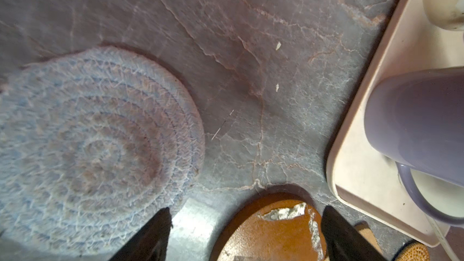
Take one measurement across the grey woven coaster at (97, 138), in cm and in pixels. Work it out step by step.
True span ≈ 11.2 cm
Edges: (96, 48), (96, 253)
Span in the image = 253 - 48 = 205 px
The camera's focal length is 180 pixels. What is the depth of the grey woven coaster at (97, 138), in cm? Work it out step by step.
Distance from the camera = focal length * true span / span in the image = 180 * 11.2 / 205 = 9.8 cm
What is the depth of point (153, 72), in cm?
11.0
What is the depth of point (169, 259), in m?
0.127
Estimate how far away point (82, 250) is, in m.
0.107
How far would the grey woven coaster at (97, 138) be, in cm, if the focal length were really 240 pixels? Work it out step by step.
Distance from the camera = focal length * true span / span in the image = 240 * 11.2 / 205 = 13.1 cm
